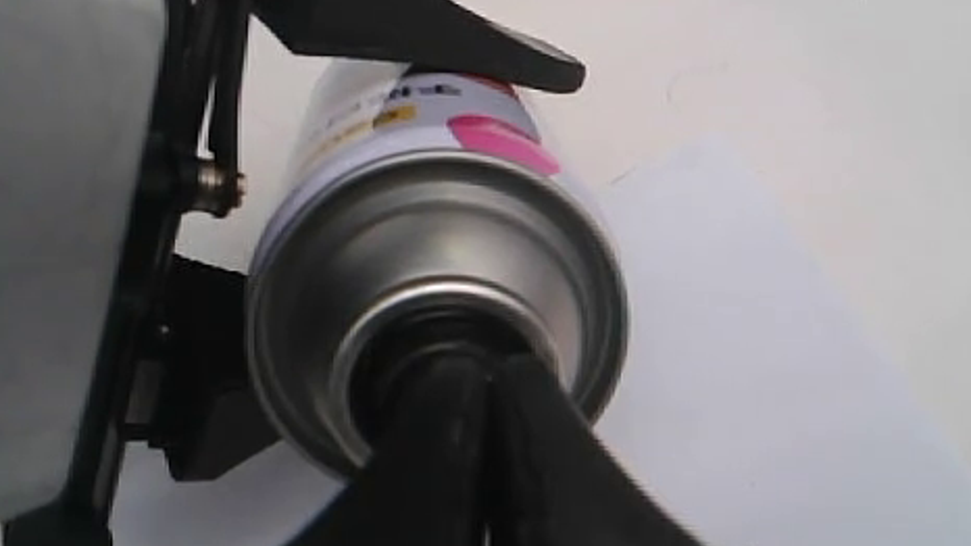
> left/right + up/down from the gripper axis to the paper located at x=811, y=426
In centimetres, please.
Right by 8.1 centimetres, down by 6.5 centimetres
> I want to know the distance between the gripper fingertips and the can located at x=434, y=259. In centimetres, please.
3.5 centimetres
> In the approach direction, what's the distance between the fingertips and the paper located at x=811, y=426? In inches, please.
4.4 inches
